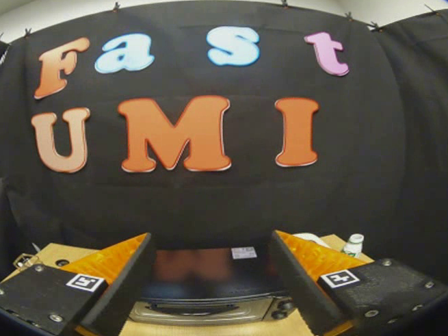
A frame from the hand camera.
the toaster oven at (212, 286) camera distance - 15 inches
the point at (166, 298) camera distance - 13 inches
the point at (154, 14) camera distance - 25 inches
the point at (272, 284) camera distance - 15 inches
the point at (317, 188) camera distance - 33 inches
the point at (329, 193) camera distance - 33 inches
